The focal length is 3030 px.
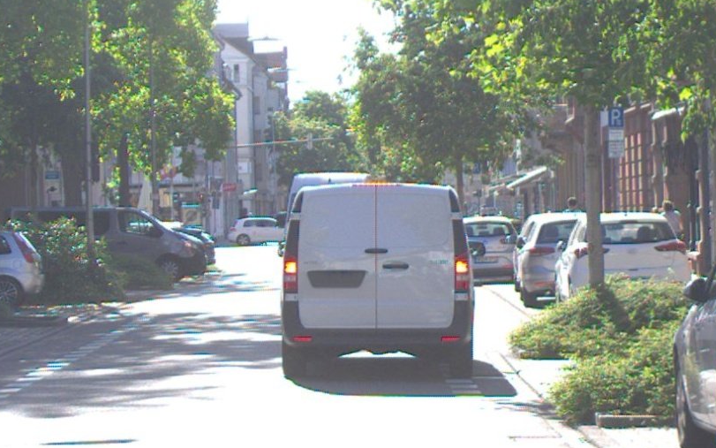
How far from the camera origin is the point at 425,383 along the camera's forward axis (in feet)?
92.8

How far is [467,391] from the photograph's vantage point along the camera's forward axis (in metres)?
26.8

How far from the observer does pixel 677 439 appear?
2056 centimetres

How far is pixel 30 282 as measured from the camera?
53.5 m

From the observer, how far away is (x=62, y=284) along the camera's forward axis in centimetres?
5346

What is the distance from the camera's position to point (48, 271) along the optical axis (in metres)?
53.4
